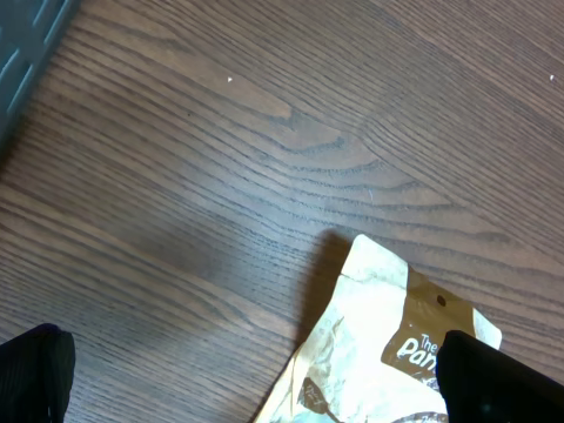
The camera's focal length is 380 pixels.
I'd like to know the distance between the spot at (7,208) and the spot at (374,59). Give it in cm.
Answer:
24.6
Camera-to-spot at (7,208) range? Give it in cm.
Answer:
20.4
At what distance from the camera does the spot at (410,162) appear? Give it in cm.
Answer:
27.0
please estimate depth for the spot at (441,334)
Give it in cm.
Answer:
23.8
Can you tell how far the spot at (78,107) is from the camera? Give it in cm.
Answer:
21.3
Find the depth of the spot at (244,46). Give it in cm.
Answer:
23.7
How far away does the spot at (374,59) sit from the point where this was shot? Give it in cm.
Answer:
26.0
